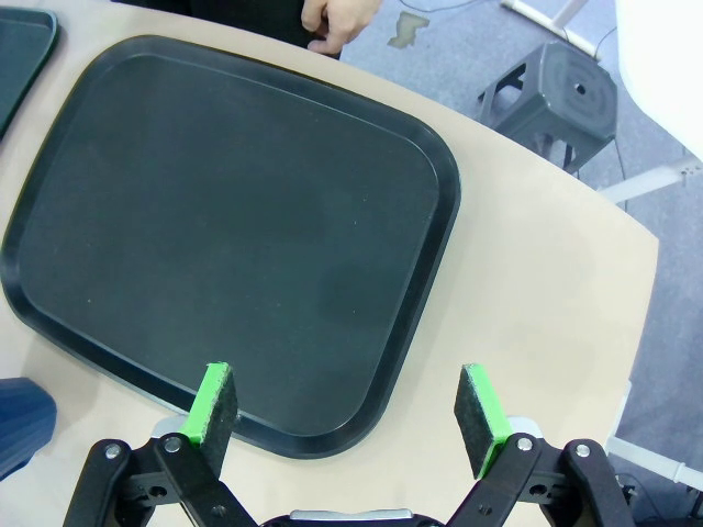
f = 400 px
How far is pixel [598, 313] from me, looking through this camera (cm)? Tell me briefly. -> Measured from the camera, pixel [598, 313] is 31.3 cm away.
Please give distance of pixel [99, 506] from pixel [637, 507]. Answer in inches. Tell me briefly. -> A straight line from pixel [99, 506] to pixel [637, 507] would be 82.4 in long.
